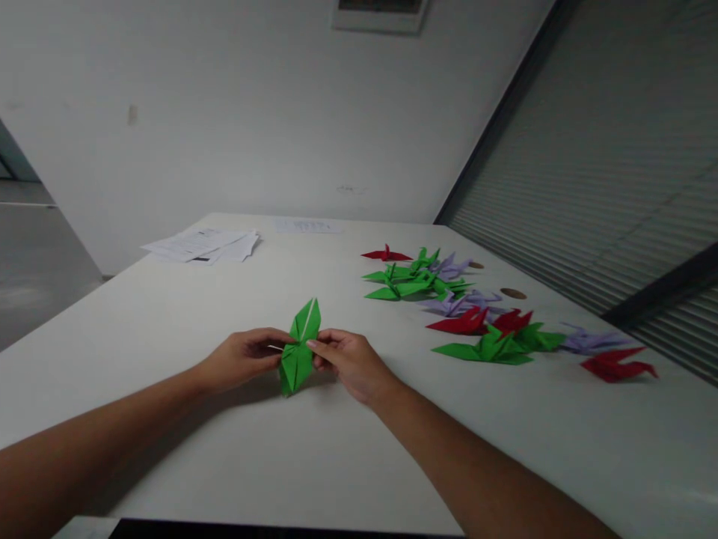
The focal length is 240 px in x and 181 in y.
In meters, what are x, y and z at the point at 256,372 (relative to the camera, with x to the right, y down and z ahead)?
(-0.130, 0.175, 0.278)

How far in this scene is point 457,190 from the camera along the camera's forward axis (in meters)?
1.25

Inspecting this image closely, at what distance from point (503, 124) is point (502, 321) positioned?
1043mm

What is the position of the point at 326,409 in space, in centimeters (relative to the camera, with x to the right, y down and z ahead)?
(-4.6, 25.3, 32.3)

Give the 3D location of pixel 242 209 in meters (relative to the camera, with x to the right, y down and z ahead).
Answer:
(-0.611, -0.424, 1.141)

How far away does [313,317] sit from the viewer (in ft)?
1.18

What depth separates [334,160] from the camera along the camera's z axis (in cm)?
116.6

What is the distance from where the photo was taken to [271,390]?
319 millimetres

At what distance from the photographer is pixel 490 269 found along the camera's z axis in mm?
875

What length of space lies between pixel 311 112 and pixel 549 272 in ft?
4.10

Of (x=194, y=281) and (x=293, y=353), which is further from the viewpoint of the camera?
(x=194, y=281)

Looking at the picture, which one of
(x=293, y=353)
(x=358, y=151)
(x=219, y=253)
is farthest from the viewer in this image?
(x=358, y=151)

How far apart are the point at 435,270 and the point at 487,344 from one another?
29.4cm

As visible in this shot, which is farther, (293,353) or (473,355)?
(473,355)

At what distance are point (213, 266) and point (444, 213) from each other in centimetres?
112.2

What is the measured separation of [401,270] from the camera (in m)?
0.70

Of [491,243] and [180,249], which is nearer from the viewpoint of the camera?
[180,249]

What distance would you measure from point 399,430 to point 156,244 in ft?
2.70

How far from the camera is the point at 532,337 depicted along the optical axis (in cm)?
53.2

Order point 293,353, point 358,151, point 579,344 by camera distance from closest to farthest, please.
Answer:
1. point 293,353
2. point 579,344
3. point 358,151

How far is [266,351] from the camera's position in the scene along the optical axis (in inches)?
13.21

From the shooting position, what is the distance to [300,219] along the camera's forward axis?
1.02 m

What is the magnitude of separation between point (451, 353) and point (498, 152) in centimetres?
108.1
